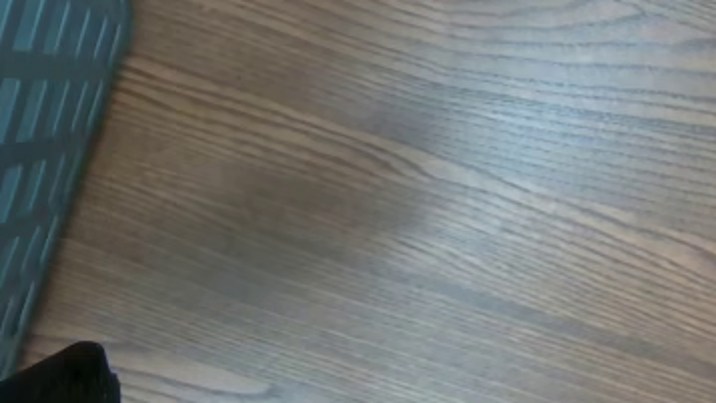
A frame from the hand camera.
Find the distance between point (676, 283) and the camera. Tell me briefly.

It's about 15.3 inches away.

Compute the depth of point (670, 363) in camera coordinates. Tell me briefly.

About 15.6 inches.

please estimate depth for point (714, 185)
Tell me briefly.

It's about 14.9 inches away.

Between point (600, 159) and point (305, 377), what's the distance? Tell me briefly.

Best guess: 8.8 inches.

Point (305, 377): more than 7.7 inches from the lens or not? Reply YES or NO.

YES

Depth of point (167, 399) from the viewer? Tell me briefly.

Point (167, 399) sits about 16.4 inches away.

